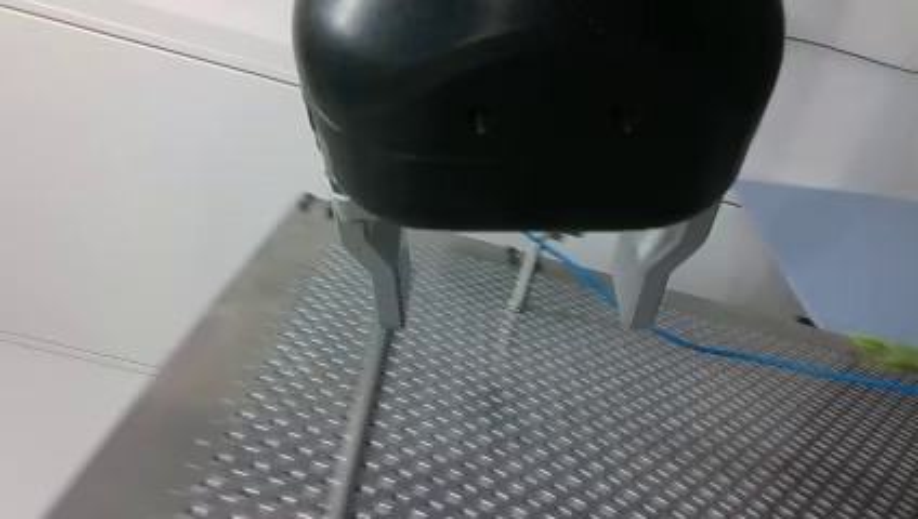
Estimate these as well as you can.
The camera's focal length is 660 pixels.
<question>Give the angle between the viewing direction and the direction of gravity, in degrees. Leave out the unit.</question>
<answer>68</answer>
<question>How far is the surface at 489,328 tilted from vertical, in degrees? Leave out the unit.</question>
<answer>90</answer>
